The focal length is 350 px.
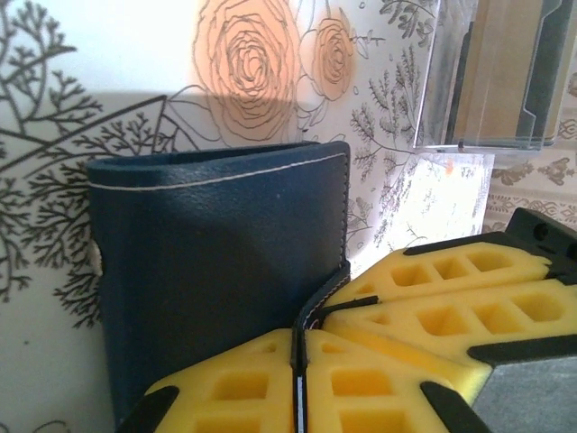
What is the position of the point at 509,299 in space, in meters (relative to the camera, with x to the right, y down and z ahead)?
(0.055, 0.021, 0.088)

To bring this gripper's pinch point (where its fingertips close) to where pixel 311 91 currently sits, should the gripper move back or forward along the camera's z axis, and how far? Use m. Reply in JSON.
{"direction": "forward", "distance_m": 0.018}

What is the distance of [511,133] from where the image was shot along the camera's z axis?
197 millimetres

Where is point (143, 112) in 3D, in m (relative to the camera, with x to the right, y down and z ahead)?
(-0.029, -0.020, 0.067)

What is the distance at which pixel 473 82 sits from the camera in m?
0.211

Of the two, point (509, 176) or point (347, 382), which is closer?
point (347, 382)

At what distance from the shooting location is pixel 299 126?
11.1 cm

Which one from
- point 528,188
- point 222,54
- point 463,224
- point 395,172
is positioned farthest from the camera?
point 528,188

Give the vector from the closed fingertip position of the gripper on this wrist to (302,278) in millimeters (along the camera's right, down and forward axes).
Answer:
(1, -18, 0)

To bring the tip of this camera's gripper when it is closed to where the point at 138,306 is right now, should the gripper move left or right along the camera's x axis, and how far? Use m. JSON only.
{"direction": "left", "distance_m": 0.029}

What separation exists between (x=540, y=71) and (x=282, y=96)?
165mm

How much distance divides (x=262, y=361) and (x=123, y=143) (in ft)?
0.166

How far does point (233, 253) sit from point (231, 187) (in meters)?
0.014

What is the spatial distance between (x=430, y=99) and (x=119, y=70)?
20.3cm

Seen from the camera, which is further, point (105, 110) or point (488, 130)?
point (488, 130)

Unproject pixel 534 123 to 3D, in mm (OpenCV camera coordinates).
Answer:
(131, -51, 188)

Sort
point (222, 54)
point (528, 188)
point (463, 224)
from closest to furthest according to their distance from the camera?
point (222, 54), point (463, 224), point (528, 188)

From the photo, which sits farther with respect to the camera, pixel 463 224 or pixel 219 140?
pixel 463 224

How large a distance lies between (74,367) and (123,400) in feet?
0.038

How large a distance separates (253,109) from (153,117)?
0.030 meters

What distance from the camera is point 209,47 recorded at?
0.077 metres

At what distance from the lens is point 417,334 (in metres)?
0.082

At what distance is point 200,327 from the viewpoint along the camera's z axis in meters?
0.070

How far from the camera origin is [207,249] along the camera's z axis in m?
0.068

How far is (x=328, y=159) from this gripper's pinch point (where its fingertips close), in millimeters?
50

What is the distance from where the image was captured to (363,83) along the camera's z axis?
0.463 ft

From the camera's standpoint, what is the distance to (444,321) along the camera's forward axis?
0.295ft
